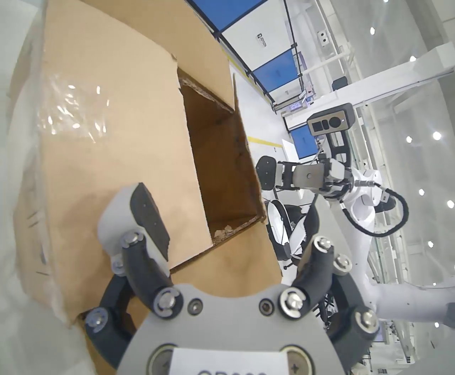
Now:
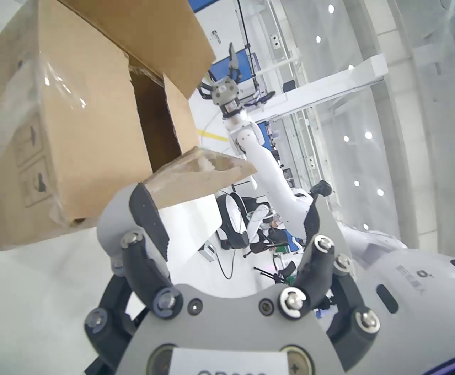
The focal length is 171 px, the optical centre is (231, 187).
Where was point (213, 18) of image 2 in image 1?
[258, 22]
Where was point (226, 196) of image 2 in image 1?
[268, 204]
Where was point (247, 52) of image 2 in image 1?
[293, 51]
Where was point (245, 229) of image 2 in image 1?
[287, 240]
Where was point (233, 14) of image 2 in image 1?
[279, 15]
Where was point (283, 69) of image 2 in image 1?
[332, 66]
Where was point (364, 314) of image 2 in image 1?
on the gripper
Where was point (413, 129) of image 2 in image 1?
out of view
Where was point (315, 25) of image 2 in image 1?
[368, 16]
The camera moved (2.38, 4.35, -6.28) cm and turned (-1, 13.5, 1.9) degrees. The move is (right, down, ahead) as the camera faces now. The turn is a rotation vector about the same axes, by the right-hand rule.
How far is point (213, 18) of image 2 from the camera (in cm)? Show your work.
In image 1: (258, 22)
Lens distortion: too large to triangulate
Depth by eye: about 258.2 cm
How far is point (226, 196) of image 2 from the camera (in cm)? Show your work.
In image 1: (268, 204)
Lens distortion: small
Without the rotation = (268, 204) rotated by (1, -13.5, -1.9) degrees = (228, 200)
Disparity in y = 200 - 196 = 4 px, too small to triangulate
Depth by eye: about 214.3 cm
